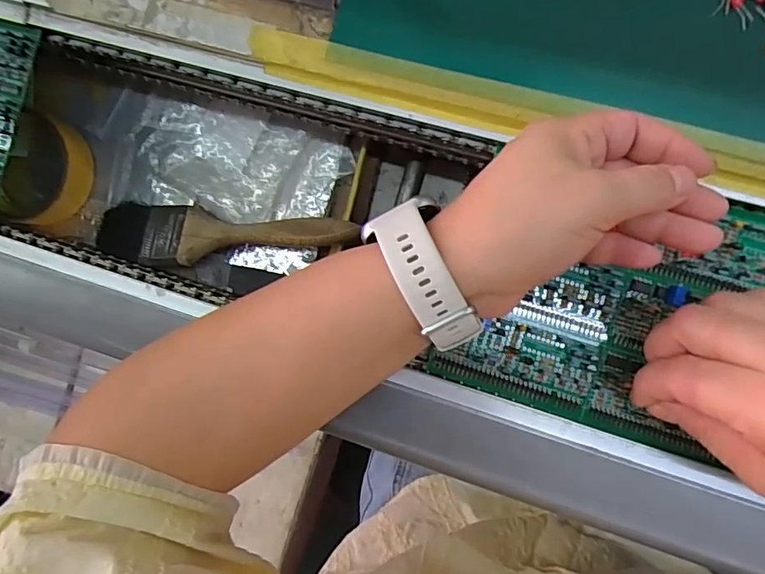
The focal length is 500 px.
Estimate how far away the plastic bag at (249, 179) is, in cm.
37.7
